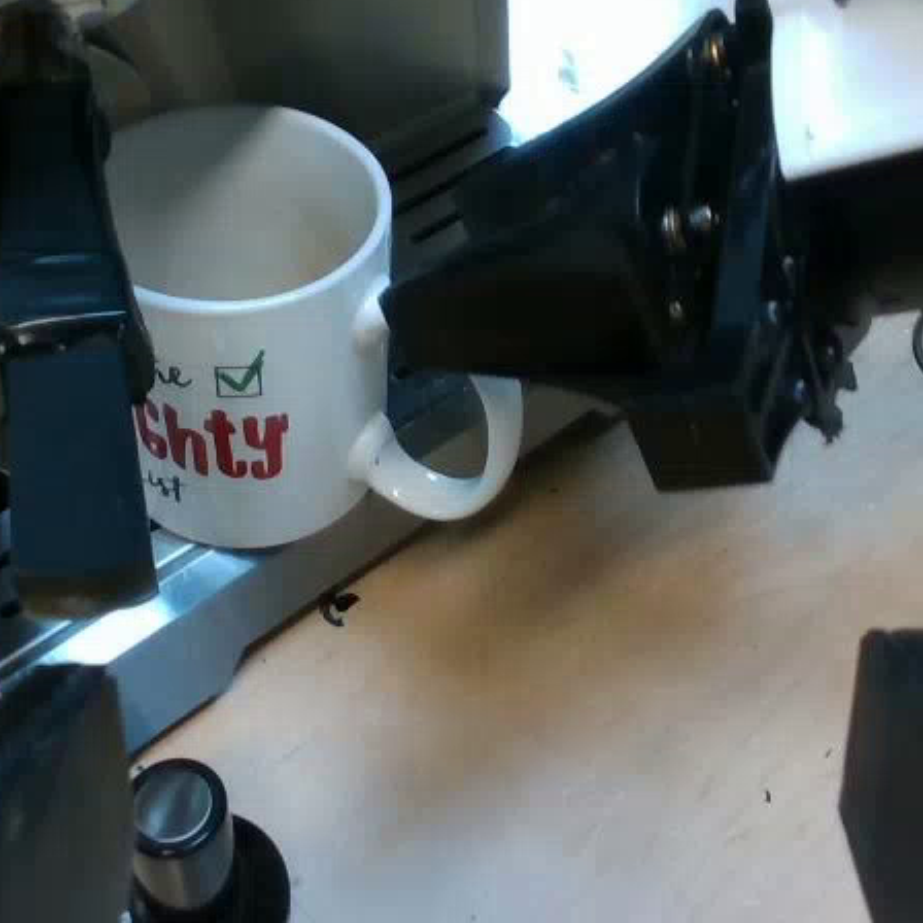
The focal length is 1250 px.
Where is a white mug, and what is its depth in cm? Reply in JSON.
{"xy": [258, 326], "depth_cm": 28.5}
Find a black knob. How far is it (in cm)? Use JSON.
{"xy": [186, 831], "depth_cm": 28.6}
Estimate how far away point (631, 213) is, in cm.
22.2
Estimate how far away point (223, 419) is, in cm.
30.9
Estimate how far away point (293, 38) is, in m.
0.416
